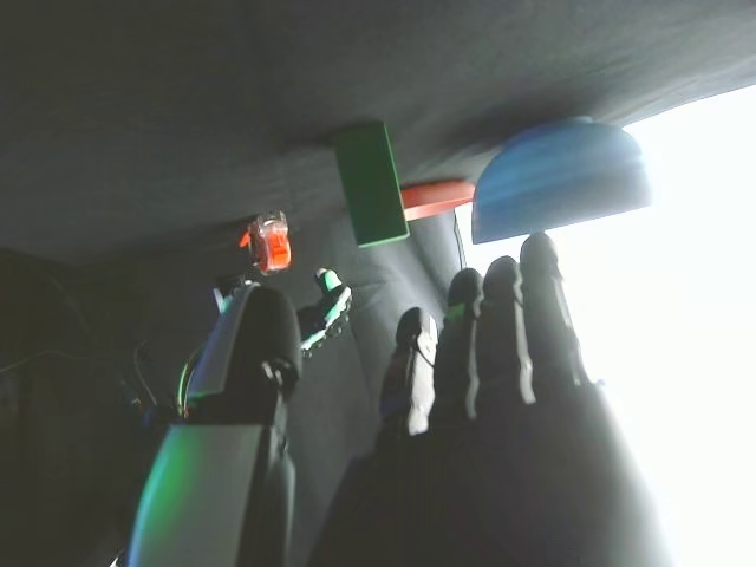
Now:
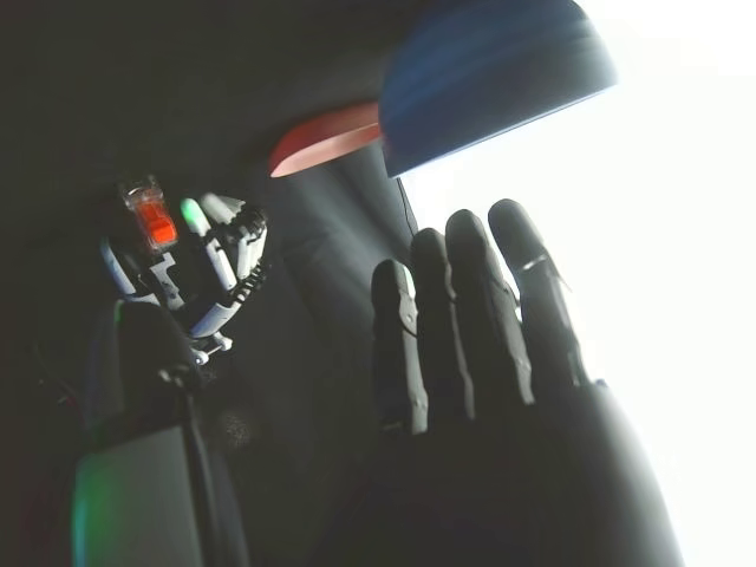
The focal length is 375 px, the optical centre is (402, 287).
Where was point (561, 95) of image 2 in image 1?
[615, 204]
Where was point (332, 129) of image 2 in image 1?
[423, 198]
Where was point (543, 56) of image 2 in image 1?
[604, 176]
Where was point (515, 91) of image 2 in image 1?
[581, 197]
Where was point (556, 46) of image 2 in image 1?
[614, 171]
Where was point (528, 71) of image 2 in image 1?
[592, 185]
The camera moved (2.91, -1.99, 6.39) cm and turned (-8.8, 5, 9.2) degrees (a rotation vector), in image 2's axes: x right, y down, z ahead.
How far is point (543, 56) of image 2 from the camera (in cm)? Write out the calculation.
In image 1: (604, 176)
Lens distortion: too large to triangulate
Estimated depth: about 16.0 cm
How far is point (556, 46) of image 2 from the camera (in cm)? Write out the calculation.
In image 1: (614, 171)
Lens distortion: too large to triangulate
Estimated depth: about 16.0 cm
